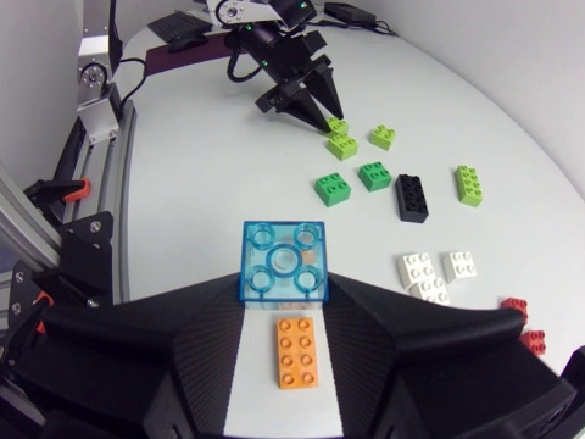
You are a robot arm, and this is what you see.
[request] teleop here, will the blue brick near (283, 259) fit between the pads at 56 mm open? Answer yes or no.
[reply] yes
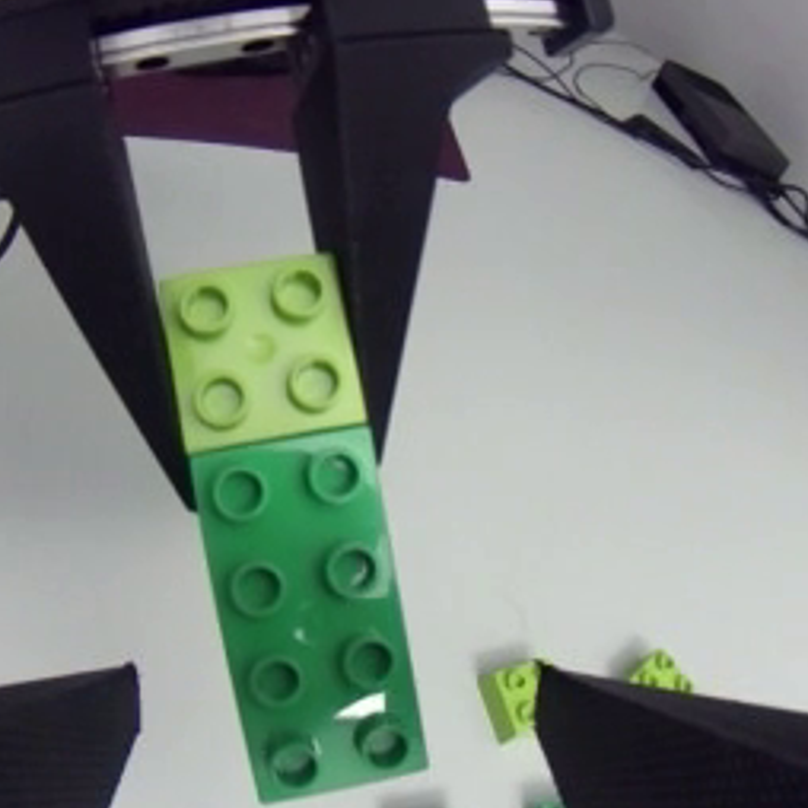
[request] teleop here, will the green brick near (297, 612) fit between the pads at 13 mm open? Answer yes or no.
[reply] no
